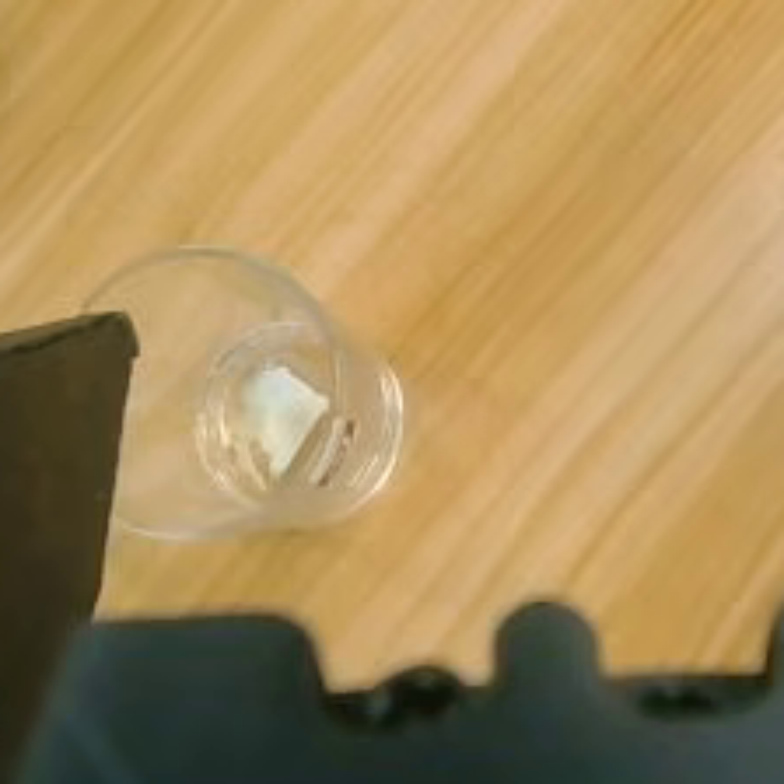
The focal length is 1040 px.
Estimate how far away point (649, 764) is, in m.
0.049
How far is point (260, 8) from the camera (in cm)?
34.9
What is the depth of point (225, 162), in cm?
34.3
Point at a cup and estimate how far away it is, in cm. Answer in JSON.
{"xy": [260, 411], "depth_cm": 32.9}
